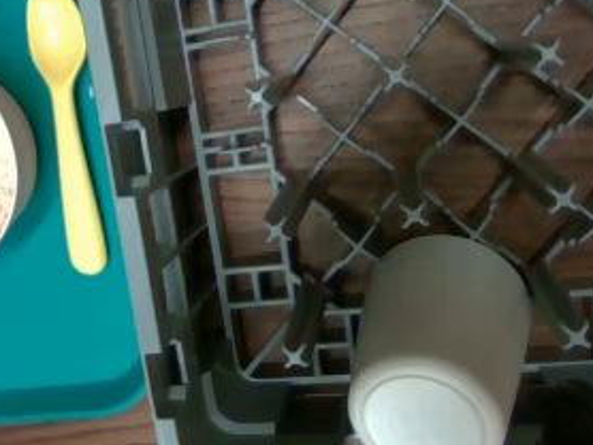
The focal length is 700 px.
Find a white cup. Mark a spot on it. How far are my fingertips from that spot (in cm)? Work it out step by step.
Where the fingertips would meet: pixel (220, 415), depth ≈ 9.5 cm
White cup: pixel (449, 309), depth ≈ 26.8 cm
Forward = object depth - fingertip depth = 26.8 - 9.5 = 17.3 cm
Right of the fingertips ≈ 8.8 cm
Down from the fingertips ≈ 2.3 cm
Straight-line distance = √(forward² + right² + down²) = √(17.3² + 8.8² + 2.3²) = 19.5 cm
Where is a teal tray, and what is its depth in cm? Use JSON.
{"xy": [41, 352], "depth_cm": 41.0}
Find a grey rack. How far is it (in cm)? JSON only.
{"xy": [549, 96], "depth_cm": 31.9}
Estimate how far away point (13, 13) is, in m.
0.38
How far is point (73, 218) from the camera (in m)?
0.38
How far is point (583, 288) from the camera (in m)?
0.33
